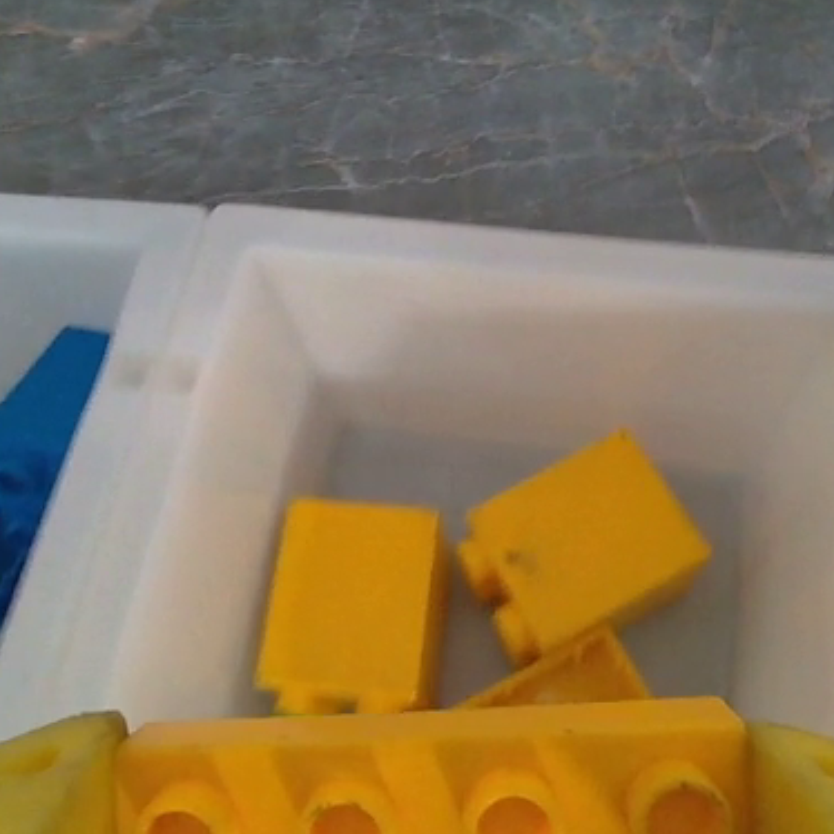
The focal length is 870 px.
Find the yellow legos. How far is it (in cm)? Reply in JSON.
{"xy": [587, 536], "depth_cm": 17.2}
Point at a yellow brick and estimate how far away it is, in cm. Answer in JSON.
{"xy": [431, 826], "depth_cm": 8.2}
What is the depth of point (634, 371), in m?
0.17
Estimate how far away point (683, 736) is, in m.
0.08
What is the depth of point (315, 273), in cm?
15.5
